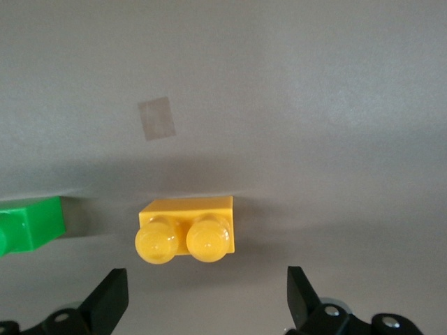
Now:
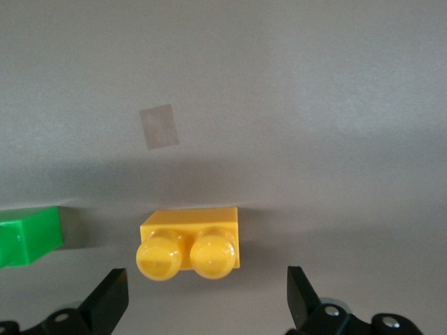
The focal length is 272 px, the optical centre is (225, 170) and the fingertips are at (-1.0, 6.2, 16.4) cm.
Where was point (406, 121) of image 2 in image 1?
[396, 111]
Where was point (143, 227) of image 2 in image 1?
[142, 214]
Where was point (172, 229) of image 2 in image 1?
[170, 215]
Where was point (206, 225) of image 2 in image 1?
[202, 211]
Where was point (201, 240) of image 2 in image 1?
[197, 225]
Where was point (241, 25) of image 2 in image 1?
[235, 19]
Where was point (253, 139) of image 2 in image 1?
[248, 130]
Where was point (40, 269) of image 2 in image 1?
[44, 256]
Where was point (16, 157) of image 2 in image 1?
[19, 149]
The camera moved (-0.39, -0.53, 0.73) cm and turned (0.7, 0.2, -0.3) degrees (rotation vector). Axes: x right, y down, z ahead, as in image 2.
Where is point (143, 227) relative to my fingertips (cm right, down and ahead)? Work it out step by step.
Match in image 1: (142, 214)
Lens distortion: small
Without the rotation = (142, 214) rotated by (-0.7, -0.2, 0.3) degrees = (141, 217)
Disparity in y = 217 − 227 = -10 px
Pixels from centre = 217 − 170 = 47 px
Depth = (focal length × move down − pixels from centre × move ahead) / disparity = (272 × (-0.53) − 47 × 0.73) / (-10) = (-144.16 − 34.31) / (-10) = -178.47 / (-10) = 17.8 cm
Right of the camera = (x − centre x) × depth / focal length = (143 − 225) × 17.8 / 272 = -5.4 cm
Down from the camera = (y − centre y) × depth / focal length = (227 − 170) × 17.8 / 272 = 3.7 cm
Offset = (right, down, depth) − fingertips = (-5.4, 3.7, 17.8) − (-1.0, 6.2, 16.4) = (-4.4, -2.5, 1.4) cm
If I closed now, would that point be between the fingertips? no
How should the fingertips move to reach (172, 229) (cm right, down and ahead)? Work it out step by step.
Match in image 1: (170, 215)
Lens distortion: small
Without the rotation = (170, 215) rotated by (-0.7, -0.2, 0.3) degrees = (169, 218)
Disparity in y = 218 − 229 = -11 px
Pixels from centre = 218 − 170 = 48 px
Depth = (focal length × move down − pixels from centre × move ahead) / disparity = (272 × (-0.53) − 48 × 0.73) / (-11) = (-144.16 − 35.04) / (-11) = -179.2 / (-11) = 16.3 cm
Right of the camera = (x − centre x) × depth / focal length = (172 − 225) × 16.3 / 272 = -3.2 cm
Down from the camera = (y − centre y) × depth / focal length = (229 − 170) × 16.3 / 272 = 3.5 cm
Offset = (right, down, depth) − fingertips = (-3.2, 3.5, 16.3) − (-1.0, 6.2, 16.4) = (-2.2, -2.7, -0.1) cm
If I closed now, would that point be between the fingertips? no
